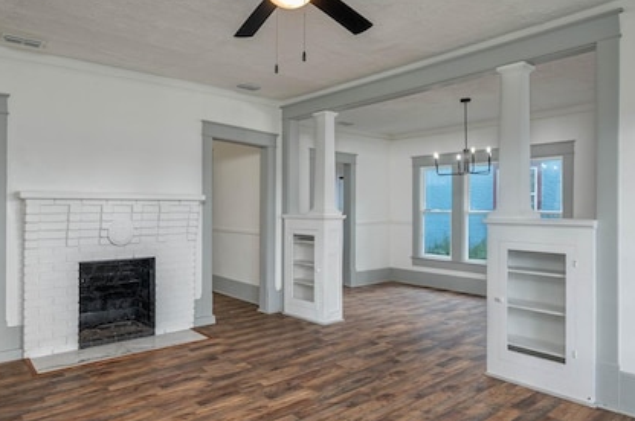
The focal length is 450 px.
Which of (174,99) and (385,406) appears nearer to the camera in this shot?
(385,406)

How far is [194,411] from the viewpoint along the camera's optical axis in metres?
3.13

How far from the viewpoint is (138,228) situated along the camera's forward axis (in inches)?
188

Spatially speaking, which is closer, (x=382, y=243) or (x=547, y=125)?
(x=547, y=125)

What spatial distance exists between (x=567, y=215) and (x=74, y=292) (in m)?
6.32

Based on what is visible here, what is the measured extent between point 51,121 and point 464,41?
13.0 ft

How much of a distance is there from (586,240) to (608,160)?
59cm

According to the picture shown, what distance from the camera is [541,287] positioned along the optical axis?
398 cm

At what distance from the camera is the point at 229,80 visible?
5.12 m

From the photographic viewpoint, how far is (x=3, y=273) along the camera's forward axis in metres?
3.99

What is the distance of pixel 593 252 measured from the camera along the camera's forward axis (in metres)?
3.46

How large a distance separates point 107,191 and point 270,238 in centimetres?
227

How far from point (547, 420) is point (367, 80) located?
3.60 meters

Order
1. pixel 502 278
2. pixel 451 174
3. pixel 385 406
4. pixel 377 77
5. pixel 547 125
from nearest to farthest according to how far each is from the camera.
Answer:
pixel 385 406, pixel 502 278, pixel 377 77, pixel 547 125, pixel 451 174

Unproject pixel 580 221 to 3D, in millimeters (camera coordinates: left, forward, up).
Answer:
(-1931, 3479, -83)

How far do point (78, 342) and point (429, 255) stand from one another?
6019 mm

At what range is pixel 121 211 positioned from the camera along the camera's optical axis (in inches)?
183

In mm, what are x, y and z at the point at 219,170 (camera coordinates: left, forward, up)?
(1726, 7712, 704)

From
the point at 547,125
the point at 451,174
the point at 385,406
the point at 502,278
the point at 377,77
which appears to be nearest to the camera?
the point at 385,406

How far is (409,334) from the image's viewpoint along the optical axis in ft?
16.9

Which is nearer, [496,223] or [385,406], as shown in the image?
[385,406]

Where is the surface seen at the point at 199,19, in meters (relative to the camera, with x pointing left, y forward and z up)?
(0.93, 3.45, 1.50)

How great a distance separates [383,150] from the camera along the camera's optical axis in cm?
881
